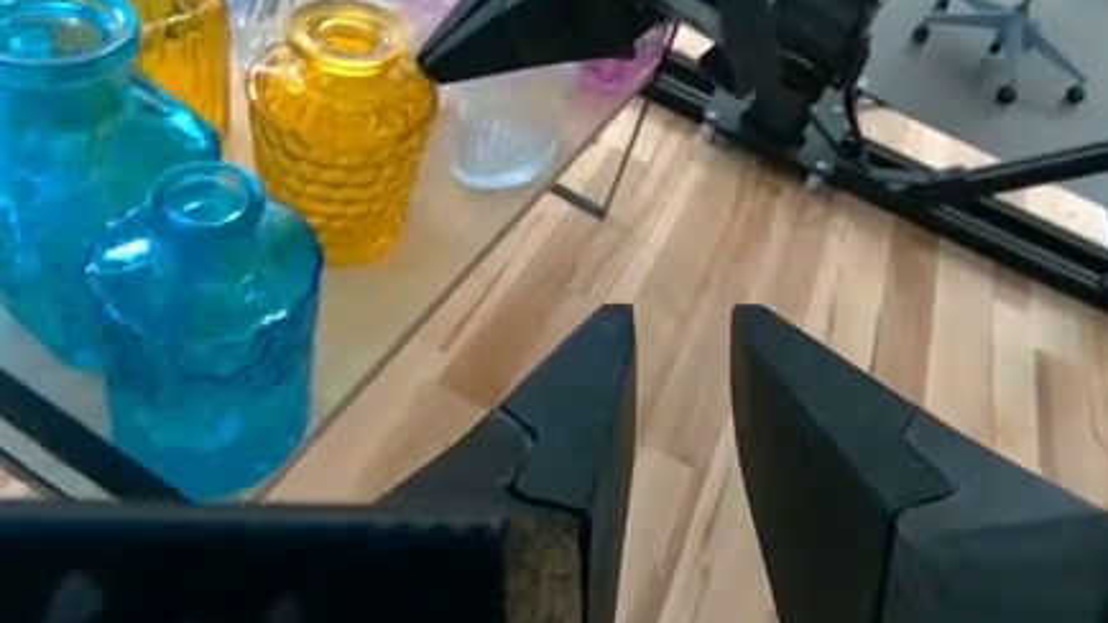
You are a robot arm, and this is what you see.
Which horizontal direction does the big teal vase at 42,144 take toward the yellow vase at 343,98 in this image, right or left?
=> Right.
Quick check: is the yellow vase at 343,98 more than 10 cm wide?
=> No.
